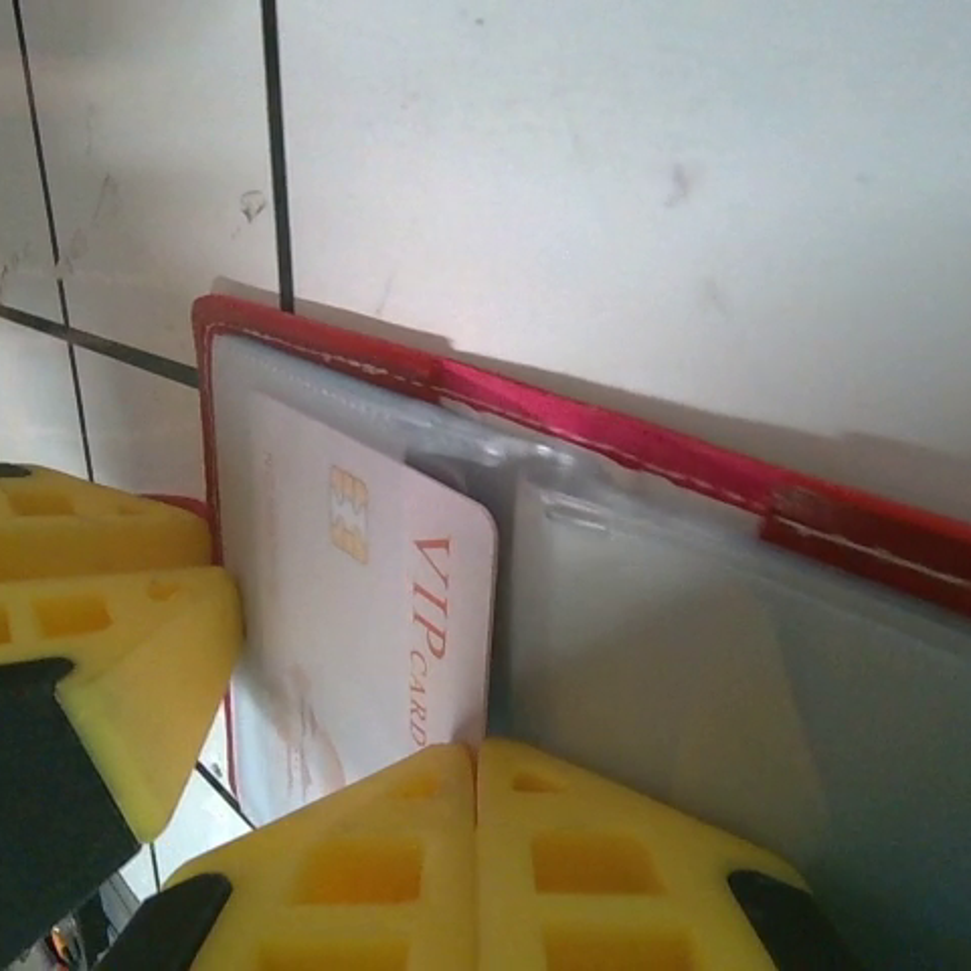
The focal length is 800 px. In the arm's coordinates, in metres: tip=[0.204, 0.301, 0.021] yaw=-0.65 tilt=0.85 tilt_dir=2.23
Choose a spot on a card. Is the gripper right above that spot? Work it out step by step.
Card: at (367, 607)
Spot straight below the gripper: (511, 767)
Error right in the picture ≈ -0.024 m
Error up in the picture ≈ 0.014 m
Picture right, in the arm's axes = (cos(yaw), sin(yaw)) = (cos(-0.65), sin(-0.65)) = (0.796, -0.605)
Picture up, in the arm's axes = (-sin(yaw), cos(yaw)) = (0.605, 0.796)
Move = error right * picture right + error up * picture up = -0.024 * (0.796, -0.605) + 0.014 * (0.605, 0.796) = (-0.011, 0.026) m
Target = tip + move = (0.204, 0.301) + (-0.011, 0.026) = (0.193, 0.327) m
Distance to move = sqrt((-0.011)^2 + 0.026^2) = 0.028 m
Lined up (within 0.02 m)? 0.028 >= 0.02, so no
